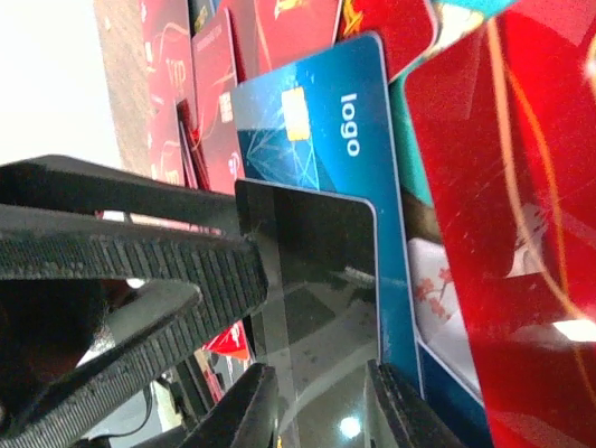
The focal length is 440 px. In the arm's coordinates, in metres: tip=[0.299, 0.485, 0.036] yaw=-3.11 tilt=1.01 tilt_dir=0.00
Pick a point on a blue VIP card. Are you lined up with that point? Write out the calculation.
Blue VIP card: pixel (313, 123)
Where the gripper would land if lowered straight down: (359, 372)
Error right in the image ≈ -0.020 m
Error up in the image ≈ 0.053 m
Image right, in the arm's axes = (cos(yaw), sin(yaw)) = (cos(-3.11), sin(-3.11)) = (-1.000, -0.032)
Image up, in the arm's axes = (-sin(yaw), cos(yaw)) = (0.032, -1.000)
Move = error right × image right + error up × image up = -0.020 × (-1.000, -0.032) + 0.053 × (0.032, -1.000) = (0.022, -0.052) m
Goal = tip + move = (0.299, 0.485) + (0.022, -0.052) = (0.321, 0.433) m
Distance to move = √(0.022² + (-0.052)²) = 0.056 m
Lined up (within 0.02 m)? 0.056 ≥ 0.02, so no
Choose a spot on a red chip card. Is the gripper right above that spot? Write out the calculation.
Red chip card: pixel (388, 3)
Where the gripper would land if lowered straight down: (359, 372)
Error right in the image ≈ -0.002 m
Error up in the image ≈ 0.075 m
Image right, in the arm's axes = (cos(yaw), sin(yaw)) = (cos(-3.11), sin(-3.11)) = (-1.000, -0.032)
Image up, in the arm's axes = (-sin(yaw), cos(yaw)) = (0.032, -1.000)
Move = error right × image right + error up × image up = -0.002 × (-1.000, -0.032) + 0.075 × (0.032, -1.000) = (0.004, -0.075) m
Goal = tip + move = (0.299, 0.485) + (0.004, -0.075) = (0.303, 0.410) m
Distance to move = √(0.004² + (-0.075)²) = 0.075 m
Lined up (within 0.02 m)? 0.075 ≥ 0.02, so no
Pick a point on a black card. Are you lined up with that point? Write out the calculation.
Black card: pixel (315, 328)
Where the gripper would land if lowered straight down: (359, 372)
Error right in the image ≈ -0.017 m
Error up in the image ≈ 0.002 m
Image right, in the arm's axes = (cos(yaw), sin(yaw)) = (cos(-3.11), sin(-3.11)) = (-1.000, -0.032)
Image up, in the arm's axes = (-sin(yaw), cos(yaw)) = (0.032, -1.000)
Move = error right × image right + error up × image up = -0.017 × (-1.000, -0.032) + 0.002 × (0.032, -1.000) = (0.017, -0.001) m
Goal = tip + move = (0.299, 0.485) + (0.017, -0.001) = (0.316, 0.484) m
Distance to move = √(0.017² + (-0.001)²) = 0.017 m
Lined up (within 0.02 m)? 0.017 < 0.02, so yes
